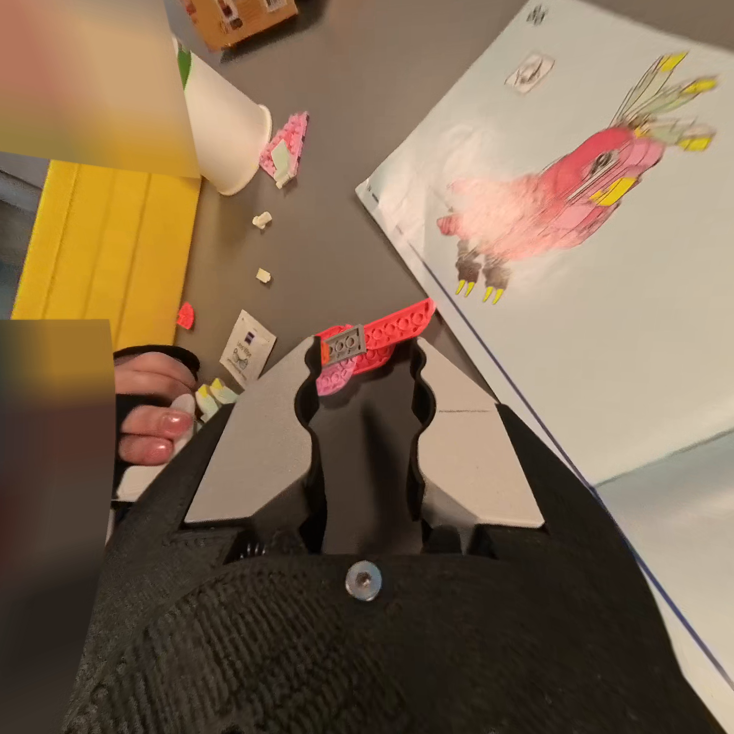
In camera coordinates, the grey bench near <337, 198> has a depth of 21.4 centimeters.
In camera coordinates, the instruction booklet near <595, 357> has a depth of 11.1 centimeters.
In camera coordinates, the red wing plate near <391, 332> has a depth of 15.8 centimeters.
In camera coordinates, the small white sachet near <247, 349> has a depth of 24.5 centimeters.
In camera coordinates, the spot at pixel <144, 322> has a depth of 30.5 centimeters.
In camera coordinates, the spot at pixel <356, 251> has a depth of 19.5 centimeters.
